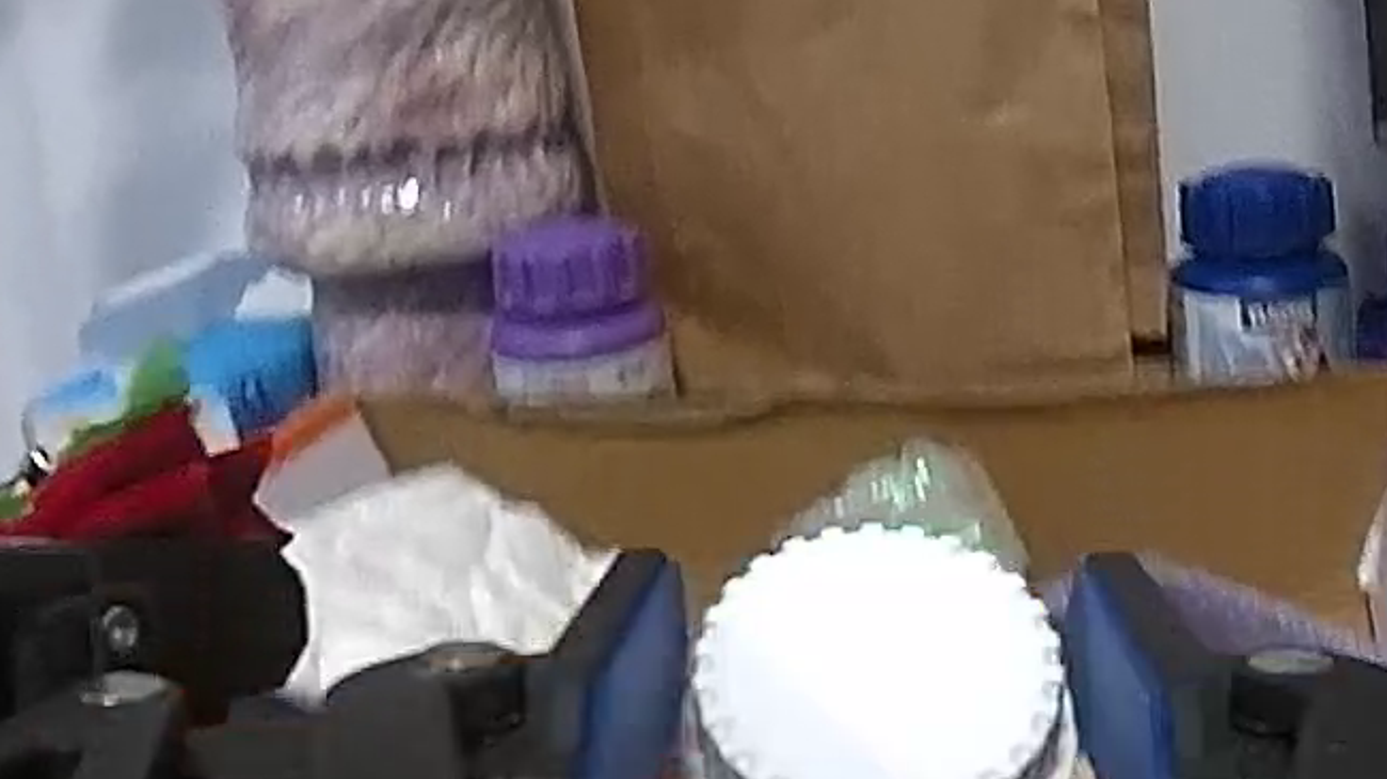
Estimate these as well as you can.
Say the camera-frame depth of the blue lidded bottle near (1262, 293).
about 517 millimeters
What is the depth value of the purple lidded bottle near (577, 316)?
about 531 millimeters
